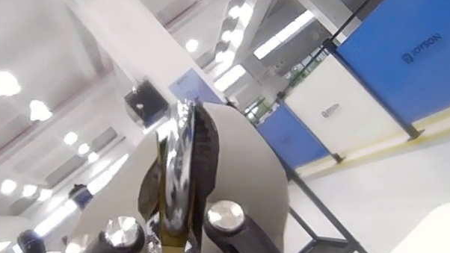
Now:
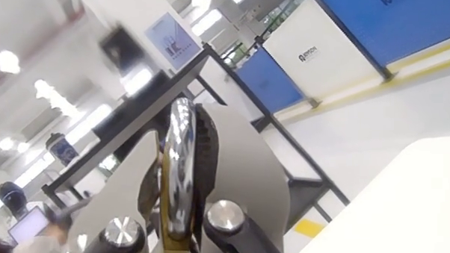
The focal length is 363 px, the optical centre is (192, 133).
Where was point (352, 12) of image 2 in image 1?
[374, 69]
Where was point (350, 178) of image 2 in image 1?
[376, 240]
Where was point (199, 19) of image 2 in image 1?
[222, 74]
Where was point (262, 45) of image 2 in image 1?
[285, 100]
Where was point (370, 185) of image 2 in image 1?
[397, 248]
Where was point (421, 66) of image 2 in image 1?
[448, 124]
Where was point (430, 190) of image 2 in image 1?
out of view
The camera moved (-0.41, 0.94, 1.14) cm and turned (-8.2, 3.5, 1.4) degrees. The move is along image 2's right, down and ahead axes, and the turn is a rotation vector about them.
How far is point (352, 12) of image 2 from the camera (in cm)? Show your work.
Same point in image 1: (374, 69)
Lens distortion: small
With the camera's turn undone = (374, 69) rotated by (8.2, -3.5, -1.4) degrees = (351, 12)
Disparity in x = 351 - 352 = -1 px, too small to triangulate
Depth ≈ 279.7 cm
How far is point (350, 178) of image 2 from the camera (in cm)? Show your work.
Same point in image 1: (376, 240)
Lens distortion: small
With the camera's turn undone = (376, 240) rotated by (8.2, -3.5, -1.4) degrees = (346, 179)
Disparity in x = 346 - 350 = -4 px, too small to triangulate
Depth ≈ 233.1 cm
